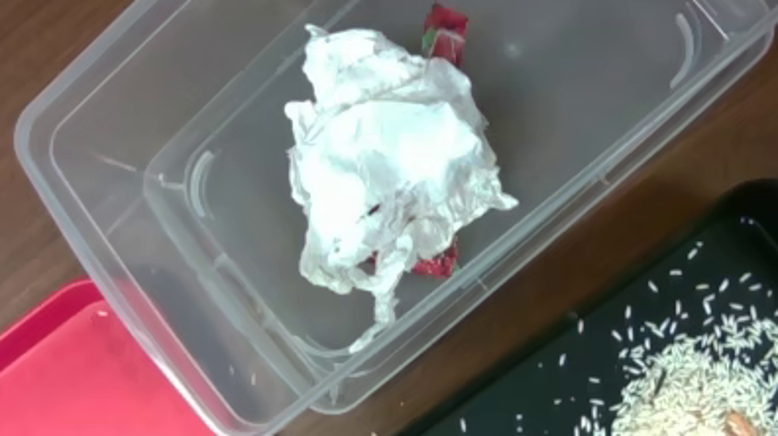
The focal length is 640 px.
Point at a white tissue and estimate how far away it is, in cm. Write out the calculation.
Location: (391, 154)
Edges: (298, 202), (481, 132)
Apparent size = sqrt((481 - 298)^2 + (202 - 132)^2) = 196 px
Actual size ≈ 9.9 cm
Depth = focal length * actual size / apparent size = 640 * 9.9 / 196 = 32.3 cm
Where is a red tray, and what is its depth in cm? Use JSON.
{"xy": [55, 423], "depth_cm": 38.6}
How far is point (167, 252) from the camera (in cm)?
34.6
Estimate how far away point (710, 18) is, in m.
0.334
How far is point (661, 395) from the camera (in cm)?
33.2
